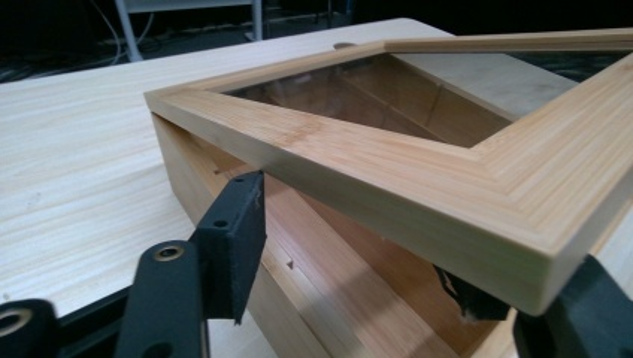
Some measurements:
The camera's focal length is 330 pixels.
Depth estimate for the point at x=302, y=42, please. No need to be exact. 0.54 m
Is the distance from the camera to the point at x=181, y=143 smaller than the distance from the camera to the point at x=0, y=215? yes
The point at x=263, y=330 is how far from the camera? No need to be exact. 0.18 m
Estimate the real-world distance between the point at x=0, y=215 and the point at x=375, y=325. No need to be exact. 0.27 m
